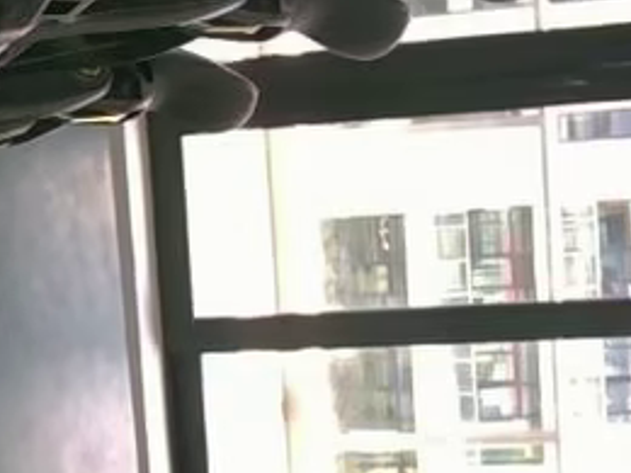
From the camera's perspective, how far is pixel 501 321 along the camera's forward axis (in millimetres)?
2110

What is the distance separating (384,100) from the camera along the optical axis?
216.7 cm

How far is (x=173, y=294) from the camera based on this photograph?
2.19 m

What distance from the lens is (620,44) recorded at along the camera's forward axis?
203.4cm

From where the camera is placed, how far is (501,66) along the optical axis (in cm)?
210.6

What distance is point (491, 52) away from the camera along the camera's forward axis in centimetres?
210.5
